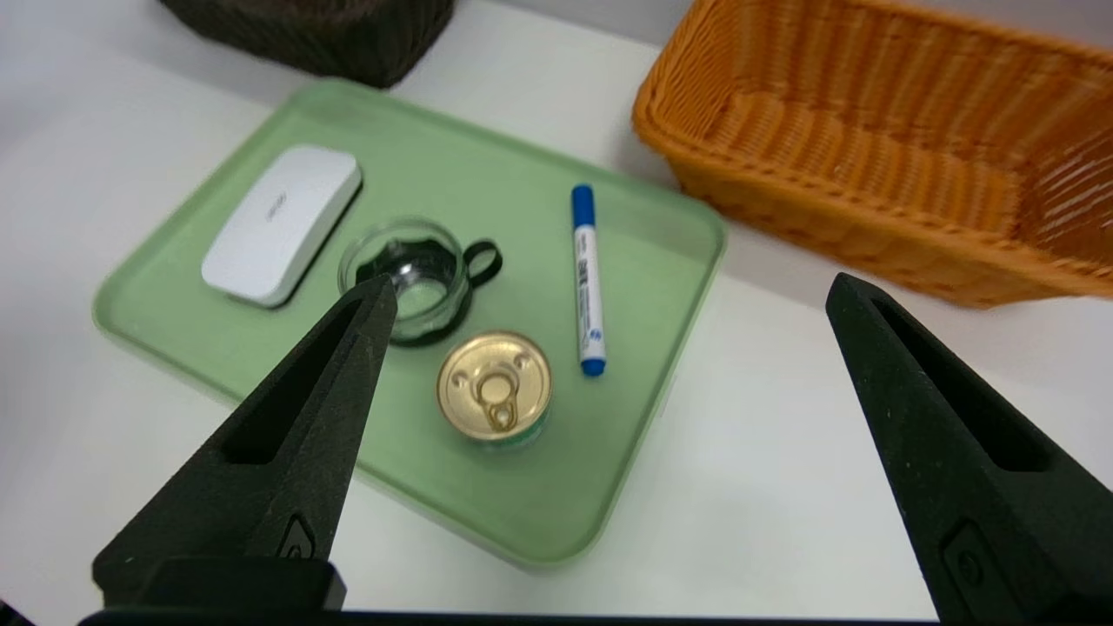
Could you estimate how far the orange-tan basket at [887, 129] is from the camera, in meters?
0.435 meters
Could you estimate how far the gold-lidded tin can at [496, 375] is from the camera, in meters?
0.322 meters
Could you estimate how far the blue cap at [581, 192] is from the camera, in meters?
0.406 meters
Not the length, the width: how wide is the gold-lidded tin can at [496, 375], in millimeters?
65 millimeters
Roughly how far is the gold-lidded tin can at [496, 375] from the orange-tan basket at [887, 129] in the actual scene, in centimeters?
35.9 centimeters
